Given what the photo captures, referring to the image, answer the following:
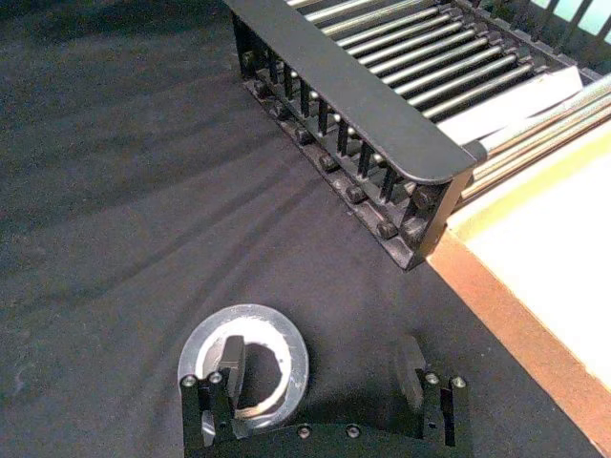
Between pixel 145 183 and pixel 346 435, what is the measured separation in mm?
218

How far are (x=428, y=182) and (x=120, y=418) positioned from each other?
0.591 ft

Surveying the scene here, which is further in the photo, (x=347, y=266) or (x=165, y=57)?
(x=165, y=57)

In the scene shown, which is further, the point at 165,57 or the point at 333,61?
the point at 165,57

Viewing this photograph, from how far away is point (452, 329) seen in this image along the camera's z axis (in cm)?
20.3

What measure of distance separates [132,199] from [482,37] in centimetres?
32.7

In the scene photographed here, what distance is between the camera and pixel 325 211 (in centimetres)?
24.8

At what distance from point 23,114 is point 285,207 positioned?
24.3cm

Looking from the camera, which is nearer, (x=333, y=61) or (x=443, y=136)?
(x=443, y=136)

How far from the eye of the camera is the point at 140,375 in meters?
0.193

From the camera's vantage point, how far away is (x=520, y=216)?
241mm

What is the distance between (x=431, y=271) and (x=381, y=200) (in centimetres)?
5.1

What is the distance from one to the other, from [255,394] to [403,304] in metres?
0.093

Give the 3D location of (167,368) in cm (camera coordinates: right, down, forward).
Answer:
(-7.3, 7.0, 19.4)

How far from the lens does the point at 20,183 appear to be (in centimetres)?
26.7

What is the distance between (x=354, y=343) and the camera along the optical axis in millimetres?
199

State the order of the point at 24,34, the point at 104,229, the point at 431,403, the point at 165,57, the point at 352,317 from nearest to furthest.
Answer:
the point at 431,403, the point at 352,317, the point at 104,229, the point at 165,57, the point at 24,34

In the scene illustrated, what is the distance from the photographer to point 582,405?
16.6 centimetres

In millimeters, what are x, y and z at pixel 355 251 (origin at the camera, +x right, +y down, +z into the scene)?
(29, 10, 231)

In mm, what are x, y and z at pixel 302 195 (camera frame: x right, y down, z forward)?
(-4, -27, 256)

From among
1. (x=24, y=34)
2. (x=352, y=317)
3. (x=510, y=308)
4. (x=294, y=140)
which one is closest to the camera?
(x=510, y=308)

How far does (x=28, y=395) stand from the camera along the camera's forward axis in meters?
0.188

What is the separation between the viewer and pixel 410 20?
1.162 ft
